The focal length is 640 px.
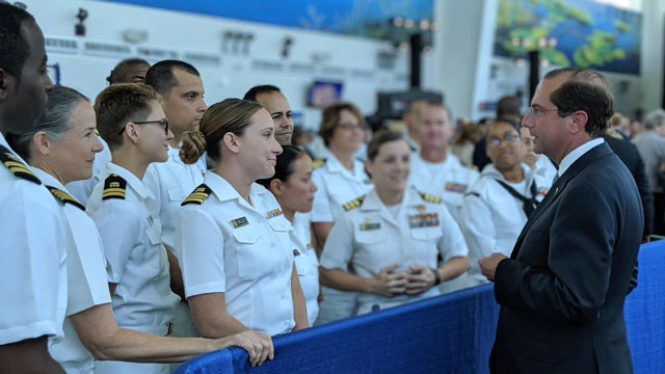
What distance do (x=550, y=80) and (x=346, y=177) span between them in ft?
7.13

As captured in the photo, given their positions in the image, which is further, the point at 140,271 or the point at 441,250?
the point at 441,250

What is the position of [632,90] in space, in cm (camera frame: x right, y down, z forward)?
(820, -263, 1762)

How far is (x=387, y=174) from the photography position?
122 inches

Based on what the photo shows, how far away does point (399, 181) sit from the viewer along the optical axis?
3.12 meters

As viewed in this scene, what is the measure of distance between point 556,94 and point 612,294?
61 cm

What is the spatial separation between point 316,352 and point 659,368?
1780mm

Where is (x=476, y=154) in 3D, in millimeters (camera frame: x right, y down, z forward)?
(1309, -298, 5859)

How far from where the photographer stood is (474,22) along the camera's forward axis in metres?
13.7

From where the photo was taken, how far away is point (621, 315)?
1.92m

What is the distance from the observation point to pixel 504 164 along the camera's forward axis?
329 centimetres

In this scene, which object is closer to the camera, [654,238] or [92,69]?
[92,69]

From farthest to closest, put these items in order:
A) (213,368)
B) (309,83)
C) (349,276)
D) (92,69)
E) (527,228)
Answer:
(309,83)
(349,276)
(92,69)
(527,228)
(213,368)

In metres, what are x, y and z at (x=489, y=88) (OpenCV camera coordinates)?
(3.45, -2.15, 14.11)

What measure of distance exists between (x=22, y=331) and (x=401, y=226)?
6.90ft

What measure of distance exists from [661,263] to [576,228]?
132cm

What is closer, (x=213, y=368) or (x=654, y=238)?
(x=213, y=368)

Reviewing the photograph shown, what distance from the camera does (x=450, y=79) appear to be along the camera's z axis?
1406 cm

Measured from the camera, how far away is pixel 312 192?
9.23 feet

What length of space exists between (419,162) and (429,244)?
5.02 ft

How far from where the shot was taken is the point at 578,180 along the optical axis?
70.9 inches

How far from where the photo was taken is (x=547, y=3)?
616 inches

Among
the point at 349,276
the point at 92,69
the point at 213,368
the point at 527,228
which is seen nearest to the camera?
the point at 213,368
